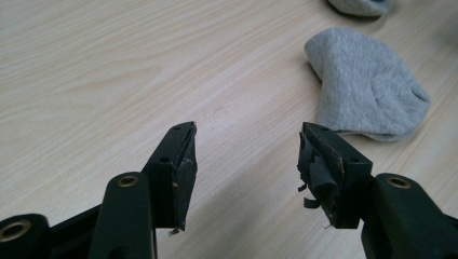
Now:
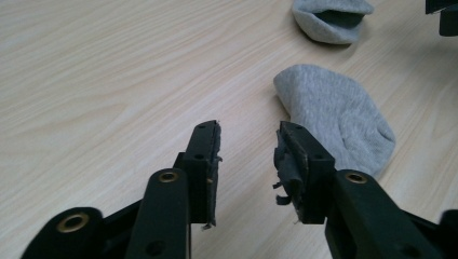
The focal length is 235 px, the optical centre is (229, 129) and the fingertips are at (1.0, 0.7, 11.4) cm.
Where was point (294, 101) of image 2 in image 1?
[327, 62]
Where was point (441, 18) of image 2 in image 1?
out of view
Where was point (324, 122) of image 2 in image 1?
[358, 82]
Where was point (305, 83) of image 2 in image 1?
[338, 45]
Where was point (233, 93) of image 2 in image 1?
[264, 59]
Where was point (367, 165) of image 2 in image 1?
[401, 123]
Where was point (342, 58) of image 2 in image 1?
[372, 30]
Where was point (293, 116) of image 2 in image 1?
[326, 77]
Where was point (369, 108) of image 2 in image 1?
[402, 72]
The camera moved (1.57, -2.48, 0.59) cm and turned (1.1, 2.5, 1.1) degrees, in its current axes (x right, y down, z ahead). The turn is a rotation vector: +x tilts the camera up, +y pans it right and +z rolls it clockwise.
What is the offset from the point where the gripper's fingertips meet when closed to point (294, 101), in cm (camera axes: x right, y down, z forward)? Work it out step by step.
Same point in image 1: (327, 62)
Lens distortion: small
With the camera's turn undone = (327, 62) rotated by (-1.1, -2.5, -1.1) degrees = (313, 66)
Parallax in y = 66 − 101 = -35 px
Pixels from centre = 66 − 129 = -63 px
Depth = (focal length × move down − pixels from centre × move ahead) ÷ parallax = (235 × (-2.48) − (-63) × 0.59) ÷ (-35) = (-582.8 − (-37.17)) ÷ (-35) = -545.63 ÷ (-35) = 15.6 cm
Right of the camera = (x − centre x) × depth ÷ focal length = (294 − 229) × 15.6 ÷ 235 = 4.3 cm
Down from the camera = (y − centre y) × depth ÷ focal length = (101 − 129) × 15.6 ÷ 235 = -1.9 cm
From the fingertips = (right, down, depth) − fingertips = (4.3, -1.9, 15.6) − (1.0, 0.7, 11.4) = (3.3, -2.6, 4.2) cm
Between the fingers? no
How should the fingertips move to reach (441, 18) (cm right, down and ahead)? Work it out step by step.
Same point in image 1: out of view, so can't triangulate
Depth by eye ≈ 19.0 cm
Right of the camera ≈ 17.3 cm
Down from the camera ≈ -9.0 cm
From the fingertips = (right, down, depth) − fingertips = (17.3, -9.0, 19.0) − (1.0, 0.7, 11.4) = (16.3, -9.7, 7.6) cm
Between the fingers? no
